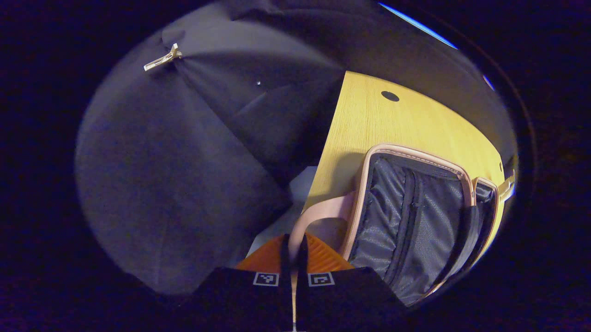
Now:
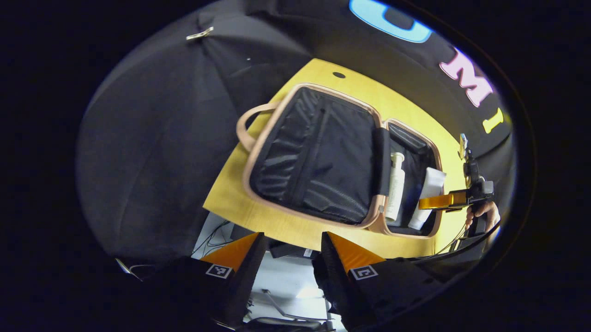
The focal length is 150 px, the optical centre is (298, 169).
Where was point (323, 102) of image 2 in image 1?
[413, 182]
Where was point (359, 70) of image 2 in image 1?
[409, 85]
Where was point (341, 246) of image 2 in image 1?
on the gripper
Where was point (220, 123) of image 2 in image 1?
[243, 176]
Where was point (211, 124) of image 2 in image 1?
[232, 180]
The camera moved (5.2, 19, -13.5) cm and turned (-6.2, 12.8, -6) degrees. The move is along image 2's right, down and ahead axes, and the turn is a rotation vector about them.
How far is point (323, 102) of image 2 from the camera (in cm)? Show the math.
Match in image 1: (413, 182)
Lens distortion: too large to triangulate
Estimated depth ≈ 31.7 cm
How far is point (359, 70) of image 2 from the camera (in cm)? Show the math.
Match in image 1: (409, 85)
Lens distortion: too large to triangulate
Estimated depth ≈ 50.2 cm
